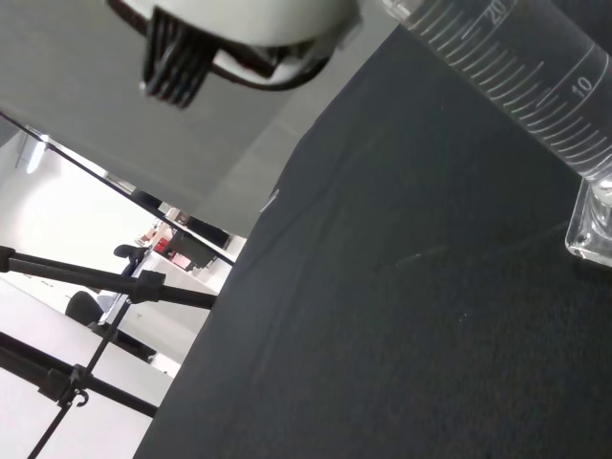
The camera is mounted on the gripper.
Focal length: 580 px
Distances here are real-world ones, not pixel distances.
The distance of point (81, 258) from point (268, 112) is about 423.1 cm.
The distance of point (577, 200) from point (491, 87) is about 6.4 cm.
The distance of point (507, 399) from point (112, 436) is about 155.0 cm.
By my estimate, point (112, 436) is 152.9 cm from the camera.
Relative to the camera, point (491, 87) sits at a depth of 14.8 cm.
